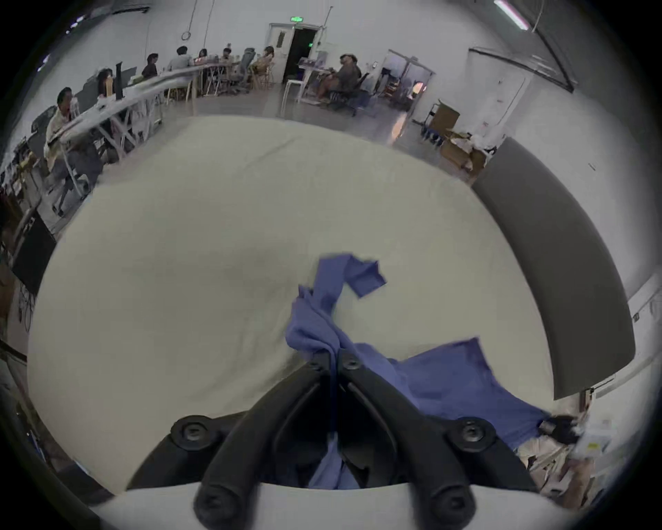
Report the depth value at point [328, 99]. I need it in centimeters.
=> 307.3 cm
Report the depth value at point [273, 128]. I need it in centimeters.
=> 74.5 cm
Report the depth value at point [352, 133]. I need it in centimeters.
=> 246.0 cm
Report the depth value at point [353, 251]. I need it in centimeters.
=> 45.1 cm
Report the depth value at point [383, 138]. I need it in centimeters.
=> 276.8 cm
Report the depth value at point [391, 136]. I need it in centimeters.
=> 308.1 cm
